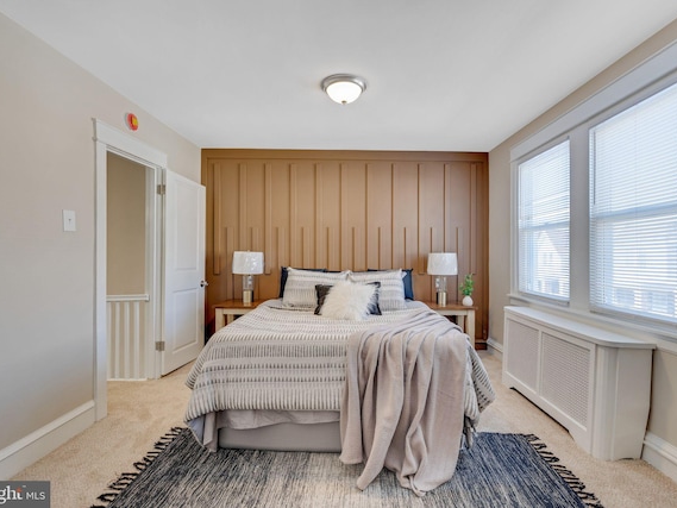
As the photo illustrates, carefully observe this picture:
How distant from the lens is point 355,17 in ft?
5.80

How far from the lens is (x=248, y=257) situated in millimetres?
3746

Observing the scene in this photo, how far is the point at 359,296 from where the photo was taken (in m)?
2.84

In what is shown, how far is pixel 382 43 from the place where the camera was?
1979 millimetres

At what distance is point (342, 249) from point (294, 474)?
8.52ft

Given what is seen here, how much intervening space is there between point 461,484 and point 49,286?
257 centimetres

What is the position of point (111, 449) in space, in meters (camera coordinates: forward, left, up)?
(2.06, 1.37, -1.18)

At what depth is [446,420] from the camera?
174 centimetres

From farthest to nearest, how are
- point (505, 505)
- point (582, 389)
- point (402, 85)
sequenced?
point (402, 85) → point (582, 389) → point (505, 505)

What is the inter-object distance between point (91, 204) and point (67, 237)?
0.97ft

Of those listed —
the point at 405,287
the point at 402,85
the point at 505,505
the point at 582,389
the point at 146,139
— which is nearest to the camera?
the point at 505,505

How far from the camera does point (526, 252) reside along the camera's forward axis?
3.28 metres

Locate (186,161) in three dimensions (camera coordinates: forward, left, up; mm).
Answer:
(3764, 1678, 1026)

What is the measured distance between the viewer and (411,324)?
2.11 m

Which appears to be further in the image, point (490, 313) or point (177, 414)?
point (490, 313)

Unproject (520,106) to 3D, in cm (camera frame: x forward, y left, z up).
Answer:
(279, -155, 125)

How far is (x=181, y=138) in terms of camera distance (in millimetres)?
3639

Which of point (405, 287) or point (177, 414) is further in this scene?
point (405, 287)

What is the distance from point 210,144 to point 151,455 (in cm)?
317

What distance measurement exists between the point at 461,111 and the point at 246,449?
3.03 meters

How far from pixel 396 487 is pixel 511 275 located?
256cm

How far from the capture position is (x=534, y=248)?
10.3 feet

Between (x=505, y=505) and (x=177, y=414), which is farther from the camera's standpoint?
(x=177, y=414)
